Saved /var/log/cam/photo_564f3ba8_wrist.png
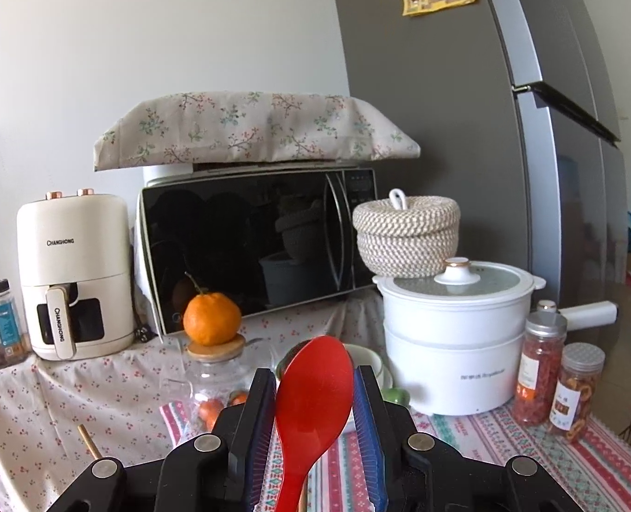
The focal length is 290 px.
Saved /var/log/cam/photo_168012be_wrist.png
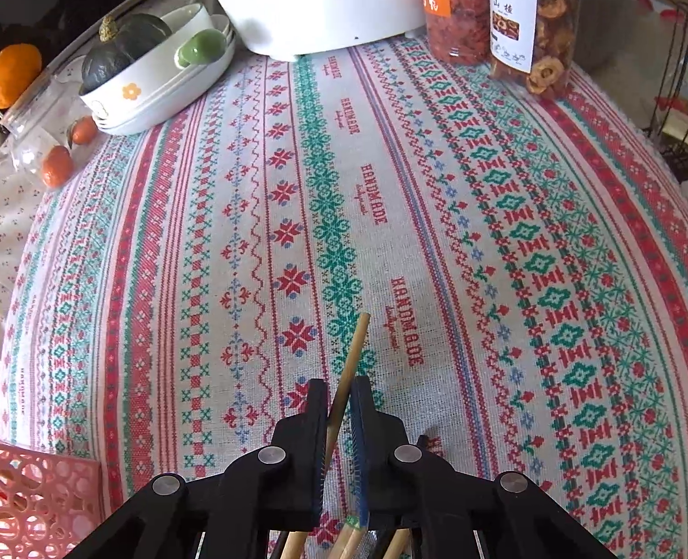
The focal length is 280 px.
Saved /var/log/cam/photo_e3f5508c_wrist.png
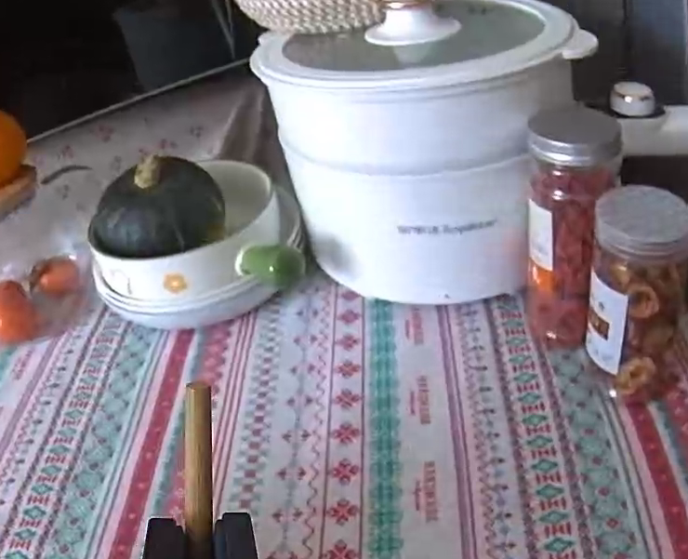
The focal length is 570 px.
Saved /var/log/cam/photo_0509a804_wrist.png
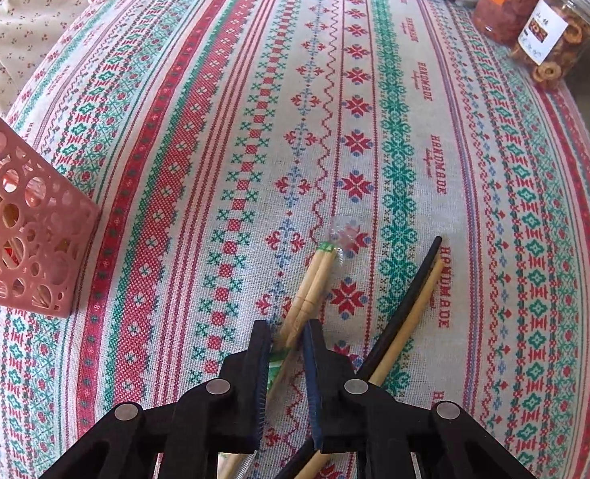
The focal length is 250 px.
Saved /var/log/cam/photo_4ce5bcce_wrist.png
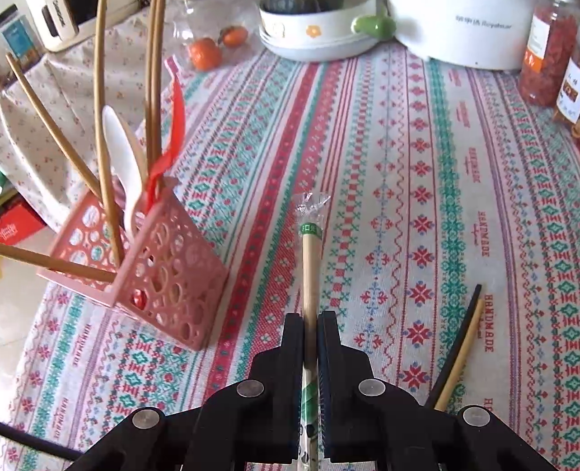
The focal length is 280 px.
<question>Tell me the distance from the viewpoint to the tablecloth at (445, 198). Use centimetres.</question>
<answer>Around 24.7 centimeters.</answer>
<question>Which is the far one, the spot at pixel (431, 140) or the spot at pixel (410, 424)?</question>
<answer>The spot at pixel (431, 140) is more distant.</answer>
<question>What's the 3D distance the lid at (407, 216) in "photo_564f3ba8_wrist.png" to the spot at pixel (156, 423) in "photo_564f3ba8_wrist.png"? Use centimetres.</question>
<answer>Best guess: 56.7 centimeters.</answer>
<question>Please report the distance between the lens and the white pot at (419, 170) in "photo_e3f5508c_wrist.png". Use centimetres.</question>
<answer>About 42.9 centimeters from the camera.</answer>
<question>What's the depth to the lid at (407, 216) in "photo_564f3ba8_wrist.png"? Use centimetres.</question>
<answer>About 45.5 centimeters from the camera.</answer>
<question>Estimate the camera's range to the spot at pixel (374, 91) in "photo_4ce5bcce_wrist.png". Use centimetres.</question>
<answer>Maybe 33.5 centimeters.</answer>
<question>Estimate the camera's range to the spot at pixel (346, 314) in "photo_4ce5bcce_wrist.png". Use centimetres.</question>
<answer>That's 21.6 centimeters.</answer>
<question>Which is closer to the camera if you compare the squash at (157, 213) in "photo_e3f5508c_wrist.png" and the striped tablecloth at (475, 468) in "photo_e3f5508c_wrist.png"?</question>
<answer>Should be the striped tablecloth.</answer>
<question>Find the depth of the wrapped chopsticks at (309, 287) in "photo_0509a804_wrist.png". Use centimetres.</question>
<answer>12.9 centimeters or so.</answer>
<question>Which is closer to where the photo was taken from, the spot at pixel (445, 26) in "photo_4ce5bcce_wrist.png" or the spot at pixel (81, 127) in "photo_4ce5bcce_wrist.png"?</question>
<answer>The nearer one is the spot at pixel (445, 26) in "photo_4ce5bcce_wrist.png".</answer>
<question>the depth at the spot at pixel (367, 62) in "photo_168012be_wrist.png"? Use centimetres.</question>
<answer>The depth is 23.4 centimeters.</answer>
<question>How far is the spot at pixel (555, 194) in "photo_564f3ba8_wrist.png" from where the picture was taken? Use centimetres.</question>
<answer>It's 51.6 centimeters away.</answer>
